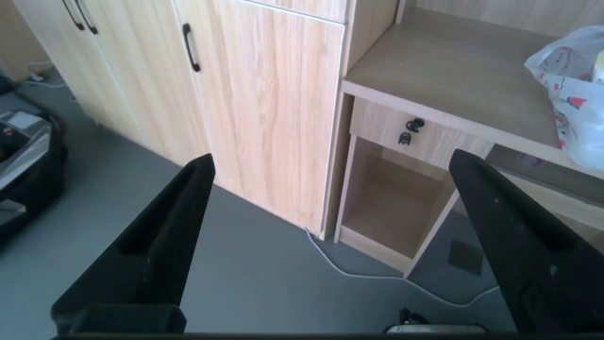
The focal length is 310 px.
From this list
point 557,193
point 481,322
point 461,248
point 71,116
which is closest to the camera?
point 557,193

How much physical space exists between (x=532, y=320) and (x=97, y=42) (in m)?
1.132

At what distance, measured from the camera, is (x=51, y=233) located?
3.501 feet

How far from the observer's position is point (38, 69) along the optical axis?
5.197 ft

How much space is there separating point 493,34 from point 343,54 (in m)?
0.420

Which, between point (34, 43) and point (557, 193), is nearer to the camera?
point (557, 193)

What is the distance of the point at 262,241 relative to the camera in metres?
1.050

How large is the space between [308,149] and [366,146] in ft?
0.543

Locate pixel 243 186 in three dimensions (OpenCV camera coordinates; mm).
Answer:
(-184, 35, 1021)

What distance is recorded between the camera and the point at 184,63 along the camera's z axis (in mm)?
773

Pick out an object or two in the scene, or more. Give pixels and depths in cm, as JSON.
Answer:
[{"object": "bag", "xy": [576, 85], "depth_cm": 44.5}]

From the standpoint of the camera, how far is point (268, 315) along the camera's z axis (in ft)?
2.974

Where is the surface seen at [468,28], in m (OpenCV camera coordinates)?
(0.403, -0.352, 0.739)

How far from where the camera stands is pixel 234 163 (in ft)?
3.158

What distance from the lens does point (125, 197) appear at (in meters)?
1.158

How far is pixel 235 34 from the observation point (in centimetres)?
64.0

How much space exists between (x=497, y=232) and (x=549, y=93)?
21.31 inches
